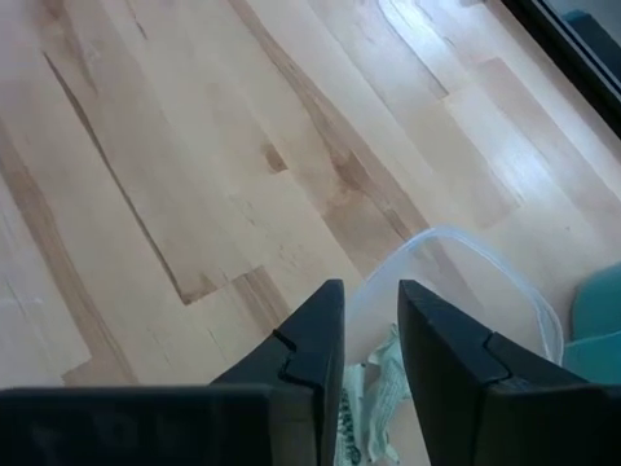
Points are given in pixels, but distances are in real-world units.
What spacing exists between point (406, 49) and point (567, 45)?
0.150m

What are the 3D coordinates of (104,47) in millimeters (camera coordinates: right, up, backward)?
(-121, 109, -256)

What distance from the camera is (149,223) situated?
22.1cm

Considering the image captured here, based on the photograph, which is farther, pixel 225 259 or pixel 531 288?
pixel 531 288

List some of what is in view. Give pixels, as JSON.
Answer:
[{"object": "clear tub", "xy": [479, 278]}]

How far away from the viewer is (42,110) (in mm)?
232

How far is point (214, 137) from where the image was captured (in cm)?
24.9

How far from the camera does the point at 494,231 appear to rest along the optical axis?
267 mm

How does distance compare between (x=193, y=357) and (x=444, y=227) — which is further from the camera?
(x=444, y=227)

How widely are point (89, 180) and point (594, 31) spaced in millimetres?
2306

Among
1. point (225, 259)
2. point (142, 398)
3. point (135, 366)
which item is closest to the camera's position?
point (142, 398)

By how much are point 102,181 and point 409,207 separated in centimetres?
17.2

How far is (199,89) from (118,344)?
5.97 inches

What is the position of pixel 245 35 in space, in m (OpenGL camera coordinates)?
(-0.043, 0.131, -0.284)

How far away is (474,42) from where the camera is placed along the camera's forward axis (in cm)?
33.6

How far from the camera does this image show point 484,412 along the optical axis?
0.202 ft

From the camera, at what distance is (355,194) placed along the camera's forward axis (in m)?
0.254

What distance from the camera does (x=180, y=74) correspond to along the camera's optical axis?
10.25 inches
